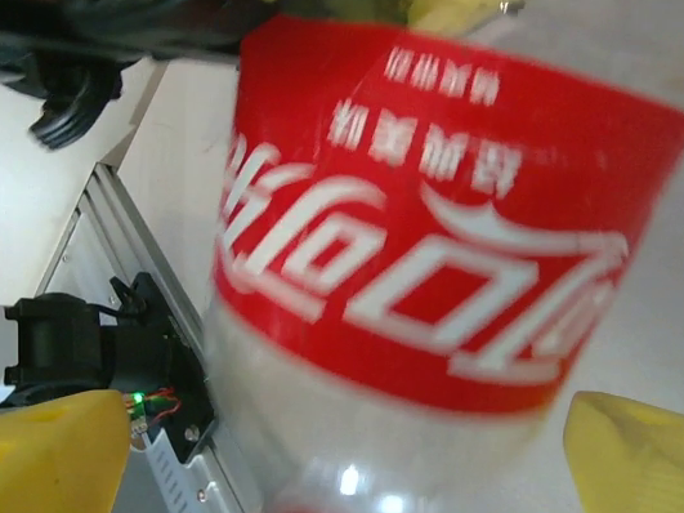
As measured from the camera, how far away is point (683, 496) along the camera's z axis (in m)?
0.07

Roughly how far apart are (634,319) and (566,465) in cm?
8.1

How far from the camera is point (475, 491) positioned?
0.939ft

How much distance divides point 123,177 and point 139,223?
8.4 cm

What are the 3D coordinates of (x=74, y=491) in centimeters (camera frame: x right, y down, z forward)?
(-4.2, 3.6, 7.9)

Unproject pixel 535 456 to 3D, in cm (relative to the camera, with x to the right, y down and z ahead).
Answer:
(10.1, 10.5, 26.8)

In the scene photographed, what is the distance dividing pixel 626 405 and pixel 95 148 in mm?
691

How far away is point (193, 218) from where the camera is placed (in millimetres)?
503

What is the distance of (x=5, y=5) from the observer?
2.64 inches

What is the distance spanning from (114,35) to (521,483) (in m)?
0.28

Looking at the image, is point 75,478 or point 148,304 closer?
point 75,478

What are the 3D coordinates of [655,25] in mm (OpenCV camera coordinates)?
(161, -119, 254)

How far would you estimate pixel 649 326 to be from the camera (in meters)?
0.24

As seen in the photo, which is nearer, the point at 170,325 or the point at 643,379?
the point at 643,379

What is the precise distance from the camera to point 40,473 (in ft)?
0.23

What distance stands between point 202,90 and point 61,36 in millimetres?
483

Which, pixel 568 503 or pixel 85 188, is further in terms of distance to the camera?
pixel 85 188

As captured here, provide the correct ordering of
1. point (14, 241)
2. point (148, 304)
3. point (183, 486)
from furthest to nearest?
1. point (14, 241)
2. point (148, 304)
3. point (183, 486)

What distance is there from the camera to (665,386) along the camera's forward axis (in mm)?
235

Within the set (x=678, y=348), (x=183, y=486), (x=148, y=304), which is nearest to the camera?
(x=678, y=348)

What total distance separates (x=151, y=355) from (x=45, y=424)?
1.326 ft

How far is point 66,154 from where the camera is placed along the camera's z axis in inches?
24.71

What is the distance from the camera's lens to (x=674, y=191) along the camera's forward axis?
0.791 ft
